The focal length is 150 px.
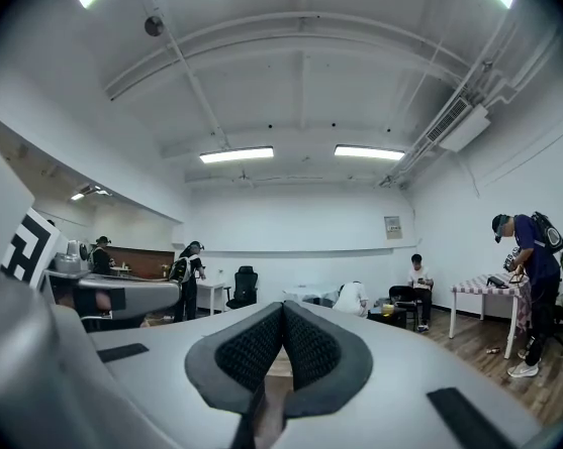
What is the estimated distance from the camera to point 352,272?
3359mm

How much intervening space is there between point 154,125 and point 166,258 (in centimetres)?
353.2

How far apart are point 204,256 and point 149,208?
1.841 metres

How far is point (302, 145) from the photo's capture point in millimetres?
3017

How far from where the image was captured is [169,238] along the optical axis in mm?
4001

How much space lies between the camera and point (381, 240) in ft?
11.147

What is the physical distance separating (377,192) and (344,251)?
1.869 m

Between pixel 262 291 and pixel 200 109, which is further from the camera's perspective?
pixel 262 291

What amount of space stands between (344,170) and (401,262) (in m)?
2.786

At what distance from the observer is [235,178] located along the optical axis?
3725mm

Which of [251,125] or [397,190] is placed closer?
[251,125]

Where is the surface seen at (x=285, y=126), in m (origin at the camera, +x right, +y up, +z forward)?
(0.075, 1.842, 2.603)

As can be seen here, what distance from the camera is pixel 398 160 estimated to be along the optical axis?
8.604 ft

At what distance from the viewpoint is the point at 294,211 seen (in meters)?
3.800

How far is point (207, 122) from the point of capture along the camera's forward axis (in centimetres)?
242.6

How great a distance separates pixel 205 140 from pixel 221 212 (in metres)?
1.853

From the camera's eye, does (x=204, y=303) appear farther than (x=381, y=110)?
Yes

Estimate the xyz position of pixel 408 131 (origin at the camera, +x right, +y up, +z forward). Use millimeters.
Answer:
(2563, 1884, 2285)

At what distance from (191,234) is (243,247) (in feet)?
5.223

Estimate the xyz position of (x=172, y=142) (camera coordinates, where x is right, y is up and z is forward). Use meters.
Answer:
(-2.422, 1.825, 2.758)

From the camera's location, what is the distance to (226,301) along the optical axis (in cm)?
336.4
